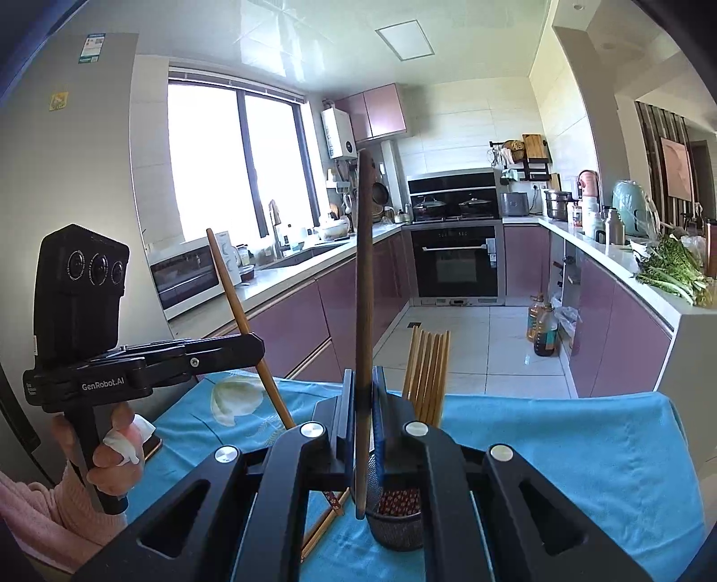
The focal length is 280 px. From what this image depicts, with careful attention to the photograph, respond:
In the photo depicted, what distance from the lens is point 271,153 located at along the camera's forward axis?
186.0 cm

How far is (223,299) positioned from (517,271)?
2204 mm

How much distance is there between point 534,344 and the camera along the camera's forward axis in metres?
1.543

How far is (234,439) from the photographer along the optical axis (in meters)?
0.383

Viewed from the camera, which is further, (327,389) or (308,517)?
(327,389)

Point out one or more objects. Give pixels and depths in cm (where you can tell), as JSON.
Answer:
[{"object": "blue flowered cloth", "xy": [582, 447]}, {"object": "phone", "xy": [153, 444], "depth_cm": 35.9}]

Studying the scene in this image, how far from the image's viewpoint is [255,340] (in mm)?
144

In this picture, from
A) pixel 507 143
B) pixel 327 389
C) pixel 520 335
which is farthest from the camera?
pixel 507 143

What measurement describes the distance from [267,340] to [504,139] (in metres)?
2.746

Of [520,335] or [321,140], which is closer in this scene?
[520,335]

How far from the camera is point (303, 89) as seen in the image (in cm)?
188.1

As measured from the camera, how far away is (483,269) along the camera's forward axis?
2210 millimetres

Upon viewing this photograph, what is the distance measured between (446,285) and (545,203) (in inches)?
46.68

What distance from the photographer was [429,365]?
23.7cm

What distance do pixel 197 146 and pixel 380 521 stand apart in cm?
185.4

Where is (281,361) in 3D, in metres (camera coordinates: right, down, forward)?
(-0.313, 0.206, 1.046)

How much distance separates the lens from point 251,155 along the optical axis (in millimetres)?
1640

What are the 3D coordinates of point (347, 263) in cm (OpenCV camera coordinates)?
(-7.2, -26.2, 153.6)
